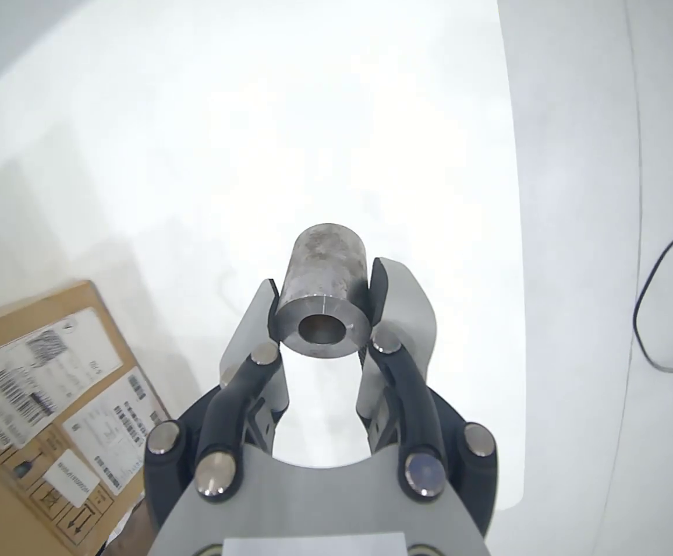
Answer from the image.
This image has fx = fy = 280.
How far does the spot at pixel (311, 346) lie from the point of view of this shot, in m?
0.109 m
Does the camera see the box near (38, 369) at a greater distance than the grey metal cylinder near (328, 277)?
yes
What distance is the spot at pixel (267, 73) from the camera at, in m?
0.189 m
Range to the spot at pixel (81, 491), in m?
0.239 m
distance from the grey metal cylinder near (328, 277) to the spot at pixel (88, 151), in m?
0.279 m
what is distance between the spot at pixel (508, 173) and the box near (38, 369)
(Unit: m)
0.411 m
